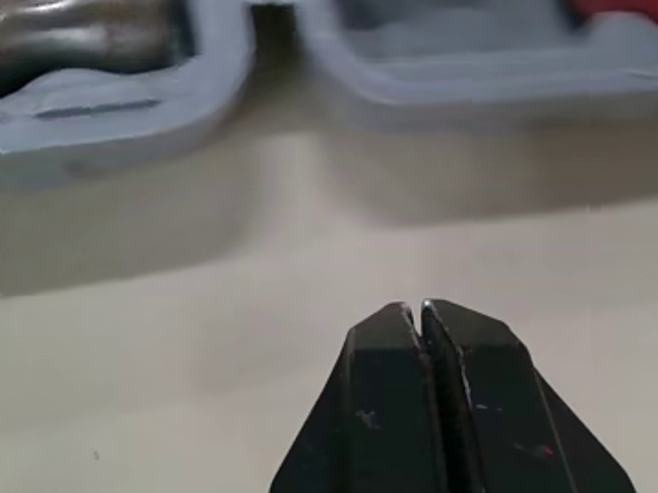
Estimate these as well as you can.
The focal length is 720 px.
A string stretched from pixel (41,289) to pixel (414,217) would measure 5.9 cm.
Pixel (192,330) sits 10.9 cm from the camera.
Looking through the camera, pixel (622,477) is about 6.4 cm away.
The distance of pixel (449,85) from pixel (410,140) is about 1.5 cm.
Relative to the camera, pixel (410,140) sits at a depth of 12.1 cm.
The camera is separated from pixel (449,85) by 10.8 cm.
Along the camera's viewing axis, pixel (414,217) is 11.9 cm out.
